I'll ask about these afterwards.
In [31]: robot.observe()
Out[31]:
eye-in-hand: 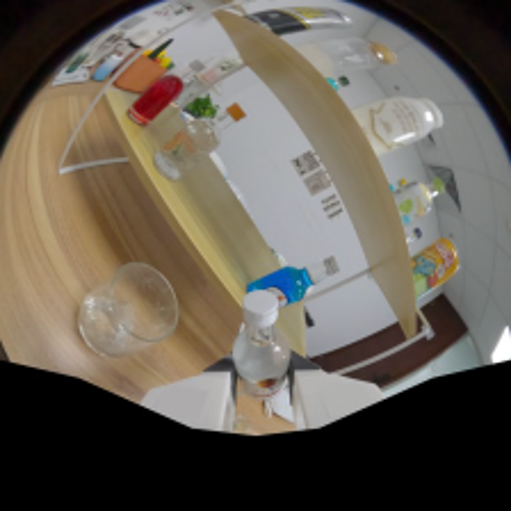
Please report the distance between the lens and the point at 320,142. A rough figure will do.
21 centimetres.

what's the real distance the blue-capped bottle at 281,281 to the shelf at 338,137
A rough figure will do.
15 centimetres.

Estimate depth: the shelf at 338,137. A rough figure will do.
15 centimetres.

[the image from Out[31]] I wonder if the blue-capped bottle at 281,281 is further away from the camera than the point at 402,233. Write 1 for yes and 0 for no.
1

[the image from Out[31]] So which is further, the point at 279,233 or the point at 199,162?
The point at 279,233.

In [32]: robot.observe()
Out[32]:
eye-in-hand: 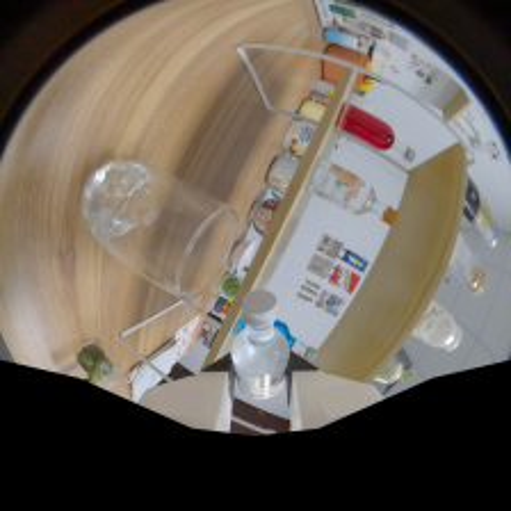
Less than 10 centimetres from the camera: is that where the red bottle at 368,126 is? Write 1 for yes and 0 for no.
0

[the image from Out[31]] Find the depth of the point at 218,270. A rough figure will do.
19 centimetres.

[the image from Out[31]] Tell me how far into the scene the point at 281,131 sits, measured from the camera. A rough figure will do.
162 centimetres.

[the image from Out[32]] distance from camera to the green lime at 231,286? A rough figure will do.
65 centimetres.

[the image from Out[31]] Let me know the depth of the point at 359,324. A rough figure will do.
243 centimetres.

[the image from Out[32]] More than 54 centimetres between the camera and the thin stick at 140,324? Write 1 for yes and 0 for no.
0

